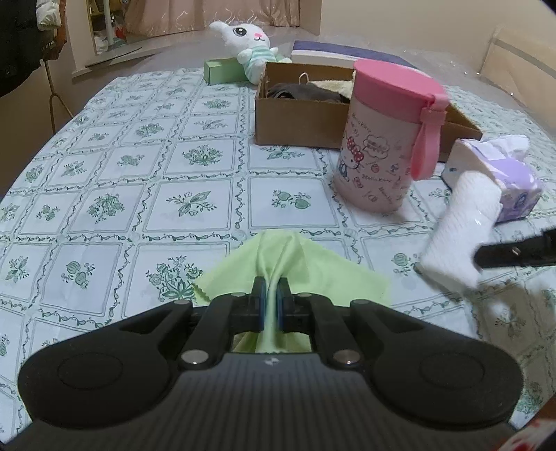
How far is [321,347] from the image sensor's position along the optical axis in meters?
0.064

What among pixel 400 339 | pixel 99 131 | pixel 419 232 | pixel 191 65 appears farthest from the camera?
pixel 191 65

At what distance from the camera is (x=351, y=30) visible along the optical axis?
1.076 m

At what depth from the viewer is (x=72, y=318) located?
0.512 feet

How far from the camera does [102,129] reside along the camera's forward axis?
365mm

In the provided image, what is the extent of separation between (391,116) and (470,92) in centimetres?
86.3

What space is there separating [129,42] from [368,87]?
2.284 m

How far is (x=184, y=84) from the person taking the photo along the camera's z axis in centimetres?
49.9

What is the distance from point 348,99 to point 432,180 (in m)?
0.172

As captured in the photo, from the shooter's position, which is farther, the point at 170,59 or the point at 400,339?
the point at 170,59

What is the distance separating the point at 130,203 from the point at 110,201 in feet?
0.096

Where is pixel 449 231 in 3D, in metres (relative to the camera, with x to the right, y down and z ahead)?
(0.160, 0.011, 0.193)

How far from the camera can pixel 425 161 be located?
186 mm

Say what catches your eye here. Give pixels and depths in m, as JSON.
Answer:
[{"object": "pink Hello Kitty canister", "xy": [385, 139], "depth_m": 0.197}, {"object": "cardboard box", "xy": [299, 118], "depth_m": 0.290}, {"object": "flat blue-white box", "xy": [333, 57], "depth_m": 0.496}, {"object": "white plush rabbit", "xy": [248, 45], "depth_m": 0.439}, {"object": "dark cloth", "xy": [305, 92], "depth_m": 0.339}, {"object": "light green cloth", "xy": [295, 274], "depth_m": 0.161}]

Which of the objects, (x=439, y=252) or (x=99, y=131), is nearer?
(x=439, y=252)

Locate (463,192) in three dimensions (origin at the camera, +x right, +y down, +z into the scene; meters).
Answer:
(0.187, -0.027, 0.201)

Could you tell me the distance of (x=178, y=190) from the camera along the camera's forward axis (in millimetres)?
261

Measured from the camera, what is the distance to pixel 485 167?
0.692ft
